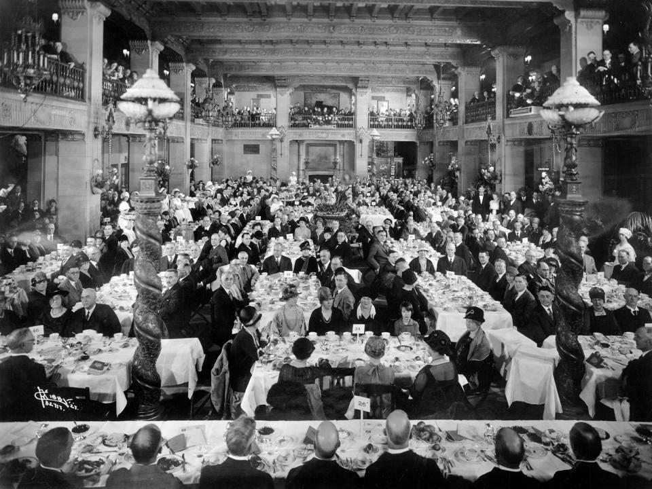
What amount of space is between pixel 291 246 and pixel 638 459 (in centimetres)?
917

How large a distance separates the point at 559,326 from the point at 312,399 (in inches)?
114

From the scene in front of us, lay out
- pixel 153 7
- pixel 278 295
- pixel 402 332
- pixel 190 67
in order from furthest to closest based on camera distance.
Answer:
pixel 190 67 → pixel 153 7 → pixel 278 295 → pixel 402 332

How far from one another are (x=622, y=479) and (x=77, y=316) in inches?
244

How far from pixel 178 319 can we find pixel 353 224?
8160 mm

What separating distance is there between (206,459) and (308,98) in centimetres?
3361

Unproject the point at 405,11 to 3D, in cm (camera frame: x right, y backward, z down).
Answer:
(270, -1769, -797)

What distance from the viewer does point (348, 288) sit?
8039 mm

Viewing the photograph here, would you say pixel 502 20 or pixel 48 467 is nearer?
pixel 48 467

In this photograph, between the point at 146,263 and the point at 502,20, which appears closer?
the point at 146,263

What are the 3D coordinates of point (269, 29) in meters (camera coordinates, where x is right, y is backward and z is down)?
(-1.99, -18.42, -7.65)

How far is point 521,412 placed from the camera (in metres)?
6.24

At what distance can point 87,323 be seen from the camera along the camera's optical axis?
22.1 feet

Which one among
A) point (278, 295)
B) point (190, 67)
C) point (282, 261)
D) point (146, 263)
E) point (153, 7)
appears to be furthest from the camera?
point (190, 67)

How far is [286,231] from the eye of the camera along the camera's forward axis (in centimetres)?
1435

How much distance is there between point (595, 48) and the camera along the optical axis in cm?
1355

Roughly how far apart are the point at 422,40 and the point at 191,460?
17.7 meters

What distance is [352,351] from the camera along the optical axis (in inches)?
244

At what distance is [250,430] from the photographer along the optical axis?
3762 mm

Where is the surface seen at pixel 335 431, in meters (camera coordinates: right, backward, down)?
(0.06, -3.63, 1.31)

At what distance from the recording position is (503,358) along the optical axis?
675 centimetres

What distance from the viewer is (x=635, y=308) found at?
279 inches

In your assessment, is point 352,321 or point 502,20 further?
point 502,20
